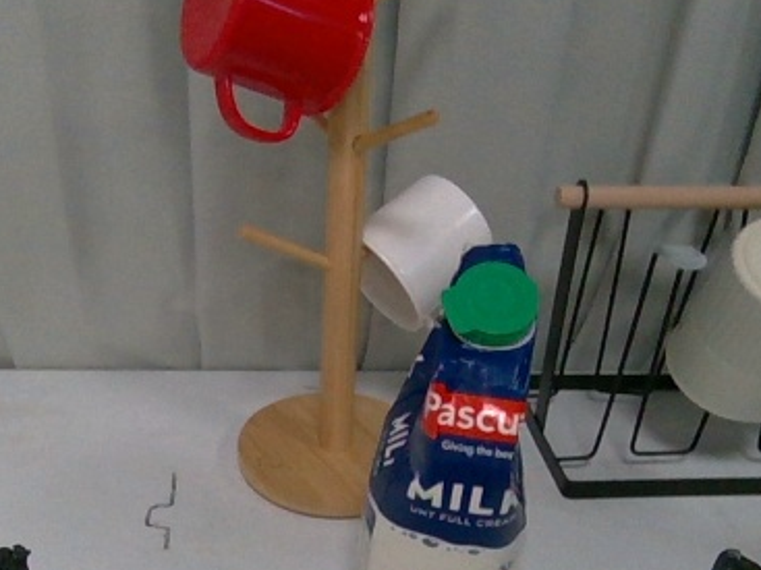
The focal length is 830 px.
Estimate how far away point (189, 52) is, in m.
0.389
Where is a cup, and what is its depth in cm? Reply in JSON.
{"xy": [274, 15], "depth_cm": 36.0}
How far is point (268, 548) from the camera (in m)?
0.476
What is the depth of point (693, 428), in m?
0.564
